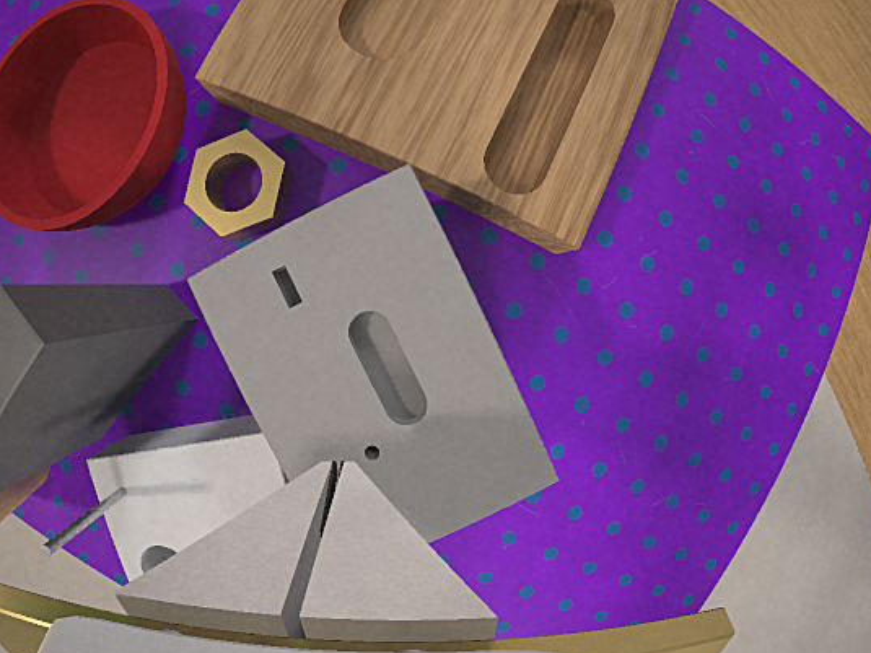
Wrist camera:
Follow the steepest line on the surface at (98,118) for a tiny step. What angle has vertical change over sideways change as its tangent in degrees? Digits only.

0

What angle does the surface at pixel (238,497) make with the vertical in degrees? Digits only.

90

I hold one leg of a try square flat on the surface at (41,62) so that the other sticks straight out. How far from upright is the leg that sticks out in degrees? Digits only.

79

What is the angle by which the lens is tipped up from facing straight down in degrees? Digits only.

5

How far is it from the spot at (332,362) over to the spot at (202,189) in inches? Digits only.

4

